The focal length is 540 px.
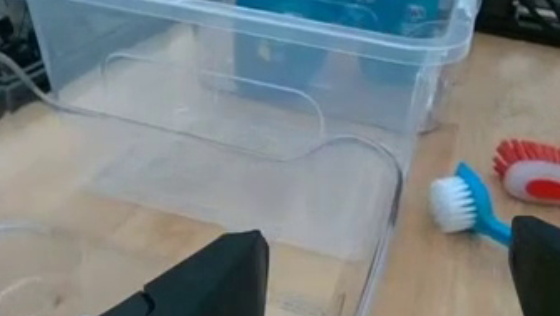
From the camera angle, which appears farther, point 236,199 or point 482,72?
point 482,72

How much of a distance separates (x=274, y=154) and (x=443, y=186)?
0.119m

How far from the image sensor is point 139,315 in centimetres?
7.0

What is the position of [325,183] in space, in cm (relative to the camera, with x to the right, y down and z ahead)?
(2.6, 1.4, 30.9)

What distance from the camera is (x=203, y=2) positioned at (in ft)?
0.868

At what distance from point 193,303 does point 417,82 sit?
204 mm

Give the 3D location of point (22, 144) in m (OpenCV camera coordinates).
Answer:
(-0.194, -0.011, 0.432)

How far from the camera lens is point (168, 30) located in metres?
0.286

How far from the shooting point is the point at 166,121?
325 mm

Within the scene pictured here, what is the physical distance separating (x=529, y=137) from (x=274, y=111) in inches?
11.45

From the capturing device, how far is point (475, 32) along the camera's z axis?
70.6 cm

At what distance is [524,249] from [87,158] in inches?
12.74

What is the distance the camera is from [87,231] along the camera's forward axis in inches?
13.87

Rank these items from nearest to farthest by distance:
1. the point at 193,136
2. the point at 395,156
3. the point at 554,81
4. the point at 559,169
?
the point at 395,156
the point at 193,136
the point at 559,169
the point at 554,81

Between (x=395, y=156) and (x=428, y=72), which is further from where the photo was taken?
(x=395, y=156)

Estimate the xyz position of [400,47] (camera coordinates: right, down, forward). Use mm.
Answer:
(54, -49, 236)

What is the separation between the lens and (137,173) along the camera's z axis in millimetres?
361

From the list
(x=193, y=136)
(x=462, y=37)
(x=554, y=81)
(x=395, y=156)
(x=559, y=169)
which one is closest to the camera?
(x=462, y=37)

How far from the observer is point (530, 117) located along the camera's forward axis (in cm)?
50.4

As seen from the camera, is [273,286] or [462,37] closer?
[462,37]

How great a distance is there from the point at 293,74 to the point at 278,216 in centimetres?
10.1

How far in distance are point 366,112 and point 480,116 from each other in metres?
0.275

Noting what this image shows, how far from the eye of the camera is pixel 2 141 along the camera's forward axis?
1.420 feet
